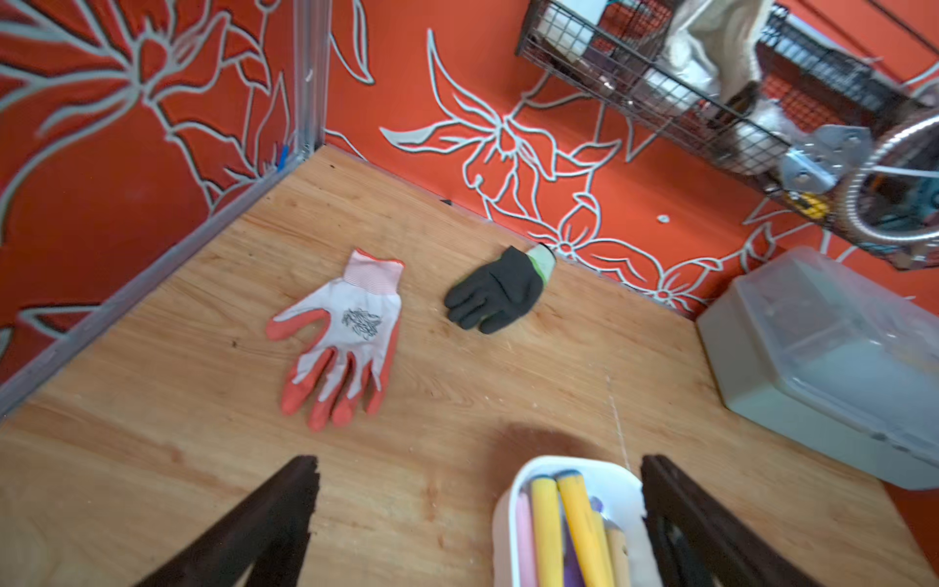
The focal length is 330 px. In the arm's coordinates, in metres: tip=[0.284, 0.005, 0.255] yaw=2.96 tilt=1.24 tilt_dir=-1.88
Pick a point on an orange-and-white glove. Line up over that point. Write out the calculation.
Orange-and-white glove: pixel (357, 302)
Going straight down, the gripper lands at: (365, 560)
Gap right in the image ≈ -0.058 m
Gap up in the image ≈ 0.213 m
Image right, in the arm's axes = (cos(yaw), sin(yaw)) = (cos(2.96), sin(2.96)) = (-0.984, 0.181)
Image up, in the arm's axes = (-sin(yaw), cos(yaw)) = (-0.181, -0.984)
Move = gap right × image right + gap up × image up = -0.058 × (-0.984, 0.181) + 0.213 × (-0.181, -0.984) = (0.019, -0.220) m
Goal = tip + move = (0.284, 0.005) + (0.019, -0.220) = (0.303, -0.215) m
Distance to move = √(0.019² + (-0.220)²) = 0.221 m
Lined up before moving (within 0.02 m)? 0.221 ≥ 0.02, so no
